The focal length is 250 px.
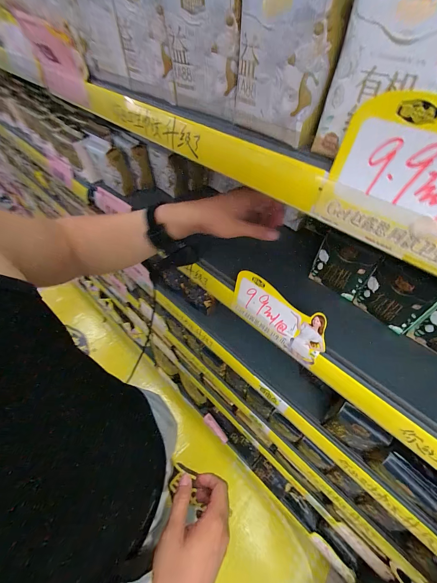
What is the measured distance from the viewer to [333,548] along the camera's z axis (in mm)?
876

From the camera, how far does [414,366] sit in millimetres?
379

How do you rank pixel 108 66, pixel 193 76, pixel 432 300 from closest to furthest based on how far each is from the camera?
1. pixel 193 76
2. pixel 432 300
3. pixel 108 66

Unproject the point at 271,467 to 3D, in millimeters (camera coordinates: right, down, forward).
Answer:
(217, 699, 973)

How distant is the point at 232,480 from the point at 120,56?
152.5cm

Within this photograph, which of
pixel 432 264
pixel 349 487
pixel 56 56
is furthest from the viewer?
pixel 349 487

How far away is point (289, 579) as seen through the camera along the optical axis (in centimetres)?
102.1

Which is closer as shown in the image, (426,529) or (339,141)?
(339,141)

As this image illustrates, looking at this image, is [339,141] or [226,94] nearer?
[339,141]

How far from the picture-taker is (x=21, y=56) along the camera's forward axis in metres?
0.507

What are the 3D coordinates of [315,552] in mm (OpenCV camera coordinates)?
(407, 1079, 1005)

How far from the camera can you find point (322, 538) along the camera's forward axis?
2.955ft

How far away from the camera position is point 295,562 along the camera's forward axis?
1037 millimetres

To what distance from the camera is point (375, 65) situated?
0.516ft

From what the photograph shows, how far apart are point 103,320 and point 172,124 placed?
1548mm

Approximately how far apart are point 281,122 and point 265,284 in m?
0.219

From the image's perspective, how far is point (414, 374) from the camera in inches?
15.01

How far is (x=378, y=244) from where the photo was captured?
20.2 cm

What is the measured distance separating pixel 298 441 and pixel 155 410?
0.381 metres

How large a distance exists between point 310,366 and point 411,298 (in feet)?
0.583

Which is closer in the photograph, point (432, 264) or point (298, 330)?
point (432, 264)

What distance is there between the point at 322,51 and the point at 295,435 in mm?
726

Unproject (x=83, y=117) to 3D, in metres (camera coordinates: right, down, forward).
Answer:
(-0.334, -0.439, 0.651)
